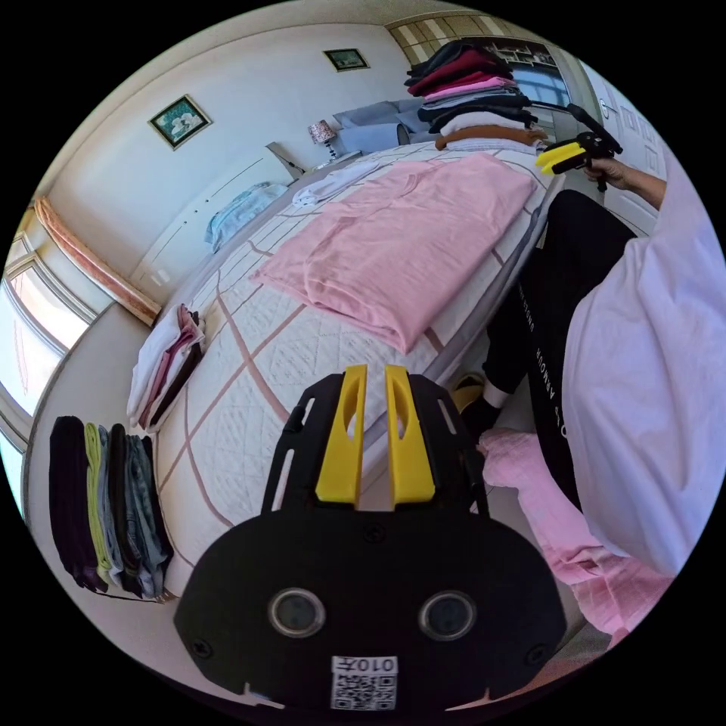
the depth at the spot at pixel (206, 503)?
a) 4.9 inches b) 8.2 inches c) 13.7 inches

b) 8.2 inches

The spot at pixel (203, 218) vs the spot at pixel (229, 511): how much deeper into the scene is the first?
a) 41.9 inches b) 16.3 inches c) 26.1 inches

a) 41.9 inches

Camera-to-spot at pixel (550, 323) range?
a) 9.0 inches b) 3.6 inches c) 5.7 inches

a) 9.0 inches

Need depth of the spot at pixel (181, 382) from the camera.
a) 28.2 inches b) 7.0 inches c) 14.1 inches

c) 14.1 inches

